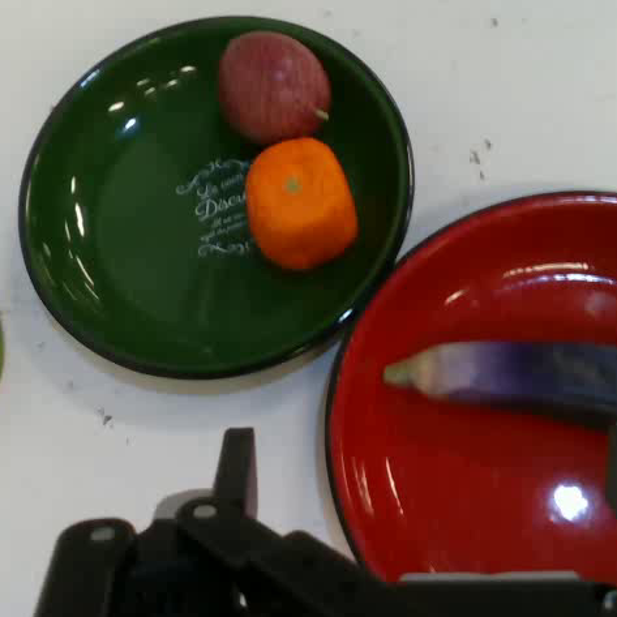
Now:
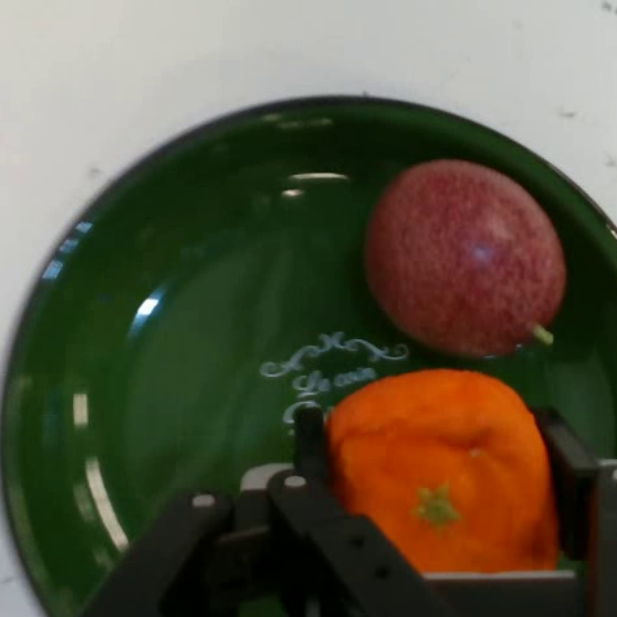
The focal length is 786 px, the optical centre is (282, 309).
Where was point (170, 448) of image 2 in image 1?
[128, 247]
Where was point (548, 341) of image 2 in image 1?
[326, 117]
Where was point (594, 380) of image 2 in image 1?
[364, 145]
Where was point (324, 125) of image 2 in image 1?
[183, 39]
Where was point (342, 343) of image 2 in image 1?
[221, 164]
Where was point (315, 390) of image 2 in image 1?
[209, 193]
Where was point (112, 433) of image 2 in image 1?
[91, 246]
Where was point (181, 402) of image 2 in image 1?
[130, 220]
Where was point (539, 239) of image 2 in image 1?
[305, 58]
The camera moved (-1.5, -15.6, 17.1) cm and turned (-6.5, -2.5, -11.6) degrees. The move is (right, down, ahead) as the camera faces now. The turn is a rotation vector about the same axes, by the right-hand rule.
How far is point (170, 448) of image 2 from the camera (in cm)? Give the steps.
Match in image 1: (128, 247)
Lens distortion: small
With the camera's turn undone = (128, 247) rotated by (6.5, 2.5, 11.6) degrees = (186, 131)
Shift in y = 131 - 448 = -317 px
Pixels from centre = 131 - 309 = -178 px
Depth = (focal length * move down - pixels from centre * move ahead) / shift = (786 * (-15.6) - (-178) * 17.1) / (-317) = (-12261.6 - (-3043.8)) / (-317) = -9217.8 / (-317) = 29.1 cm
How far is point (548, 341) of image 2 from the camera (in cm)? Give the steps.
Match in image 1: (326, 117)
Lens distortion: small
With the camera's turn undone = (326, 117) rotated by (6.5, 2.5, 11.6) degrees = (411, 36)
Shift in y = 36 - 341 = -305 px
Pixels from centre = 36 - 309 = -273 px
Depth = (focal length * move down - pixels from centre * move ahead) / shift = (786 * (-15.6) - (-273) * 17.1) / (-305) = (-12261.6 - (-4668.3)) / (-305) = -7593.3 / (-305) = 24.9 cm
